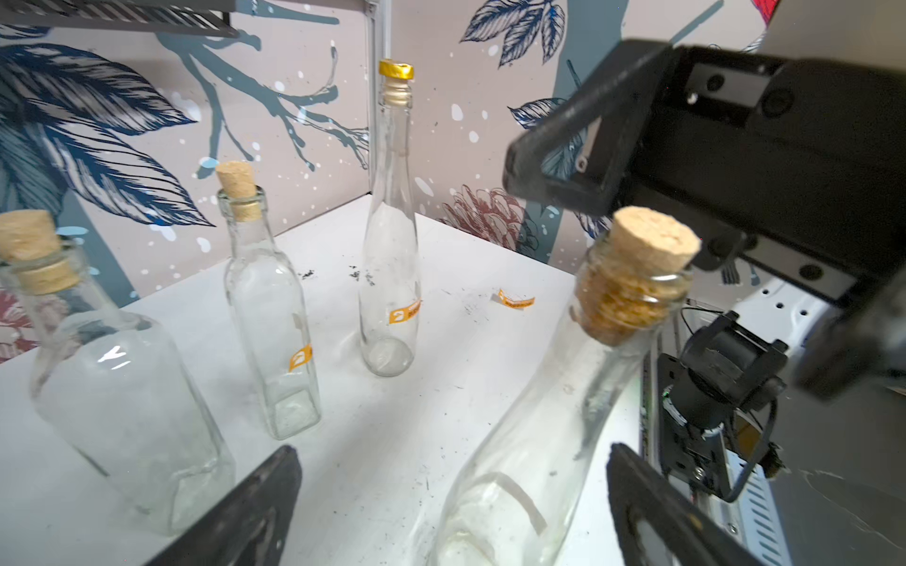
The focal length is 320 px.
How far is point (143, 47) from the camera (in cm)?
42.2
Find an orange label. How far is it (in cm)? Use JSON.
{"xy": [300, 357], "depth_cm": 29.9}
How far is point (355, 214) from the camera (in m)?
0.775
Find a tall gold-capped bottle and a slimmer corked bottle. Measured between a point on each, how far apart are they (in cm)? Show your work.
Tall gold-capped bottle: pixel (390, 245), depth: about 33.3 cm
Slimmer corked bottle: pixel (271, 318), depth: about 26.2 cm
Difference across the image: about 10.5 cm
Depth difference = 33.3 - 26.2 = 7.1 cm
Total distance = sqrt(difference across the image^2 + depth difference^2) = sqrt(10.5^2 + 7.1^2) = 12.7 cm
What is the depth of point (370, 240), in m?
0.336
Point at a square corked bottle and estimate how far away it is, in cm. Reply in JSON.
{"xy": [123, 391], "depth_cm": 18.9}
